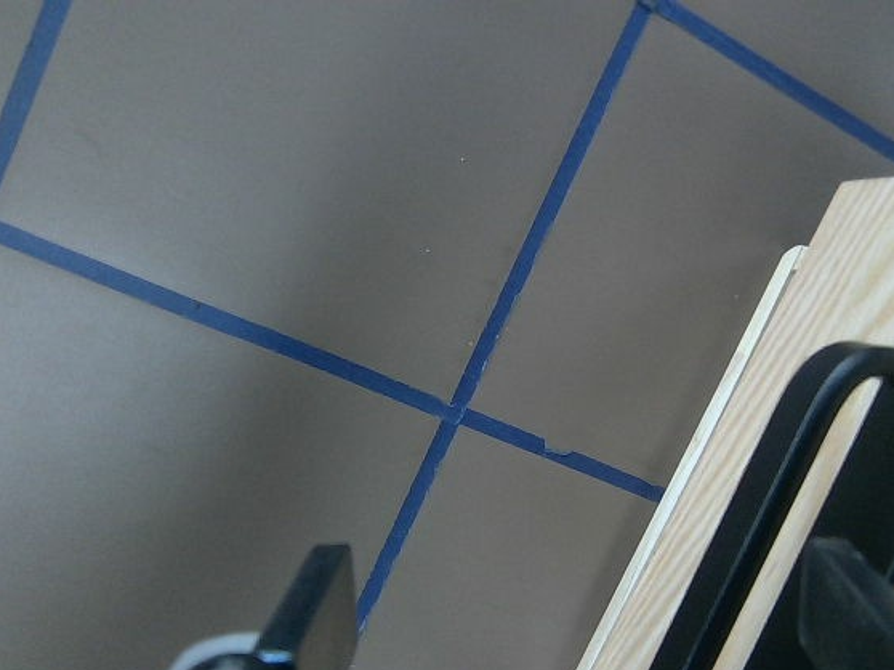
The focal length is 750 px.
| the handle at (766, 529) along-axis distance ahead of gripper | 2.0 cm |
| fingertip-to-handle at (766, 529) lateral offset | 4.6 cm to the right |
